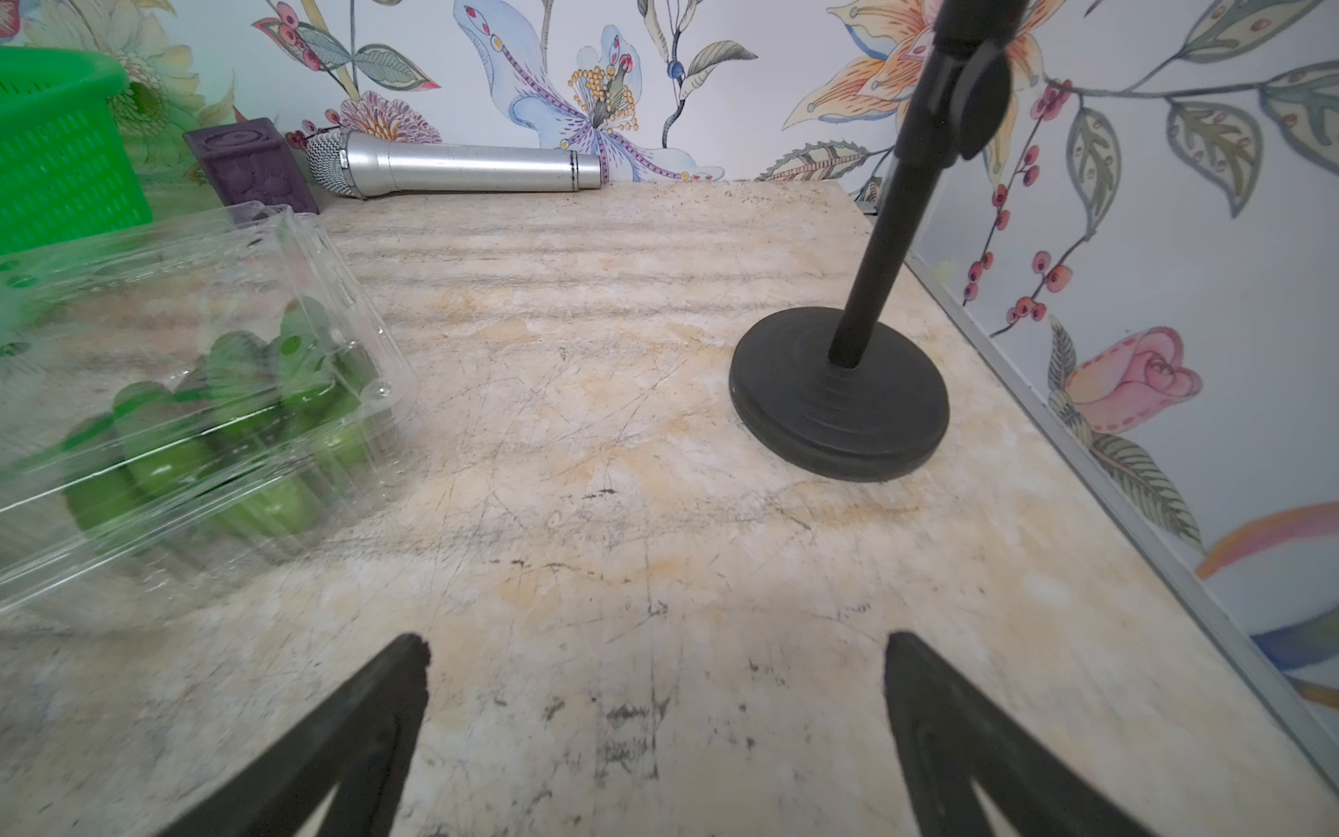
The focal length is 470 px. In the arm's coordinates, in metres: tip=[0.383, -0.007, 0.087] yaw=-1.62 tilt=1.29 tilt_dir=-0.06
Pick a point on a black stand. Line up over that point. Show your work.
Black stand: at (840, 390)
Where the gripper would land: (648, 766)
Error right in the picture ≈ 0.098 m
Error up in the picture ≈ 0.148 m
Picture right, in the arm's axes = (cos(yaw), sin(yaw)) = (cos(-1.62), sin(-1.62)) = (-0.049, -0.999)
Picture up, in the arm's axes = (-sin(yaw), cos(yaw)) = (0.999, -0.049)
Move = error right × picture right + error up × picture up = 0.098 × (-0.049, -0.999) + 0.148 × (0.999, -0.049) = (0.143, -0.105) m
Target = tip + move = (0.383, -0.007) + (0.143, -0.105) = (0.526, -0.112) m
Length of the move = √(0.143² + (-0.105)²) = 0.177 m
Lined up before moving (within 0.02 m)? 0.177 ≥ 0.02, so no
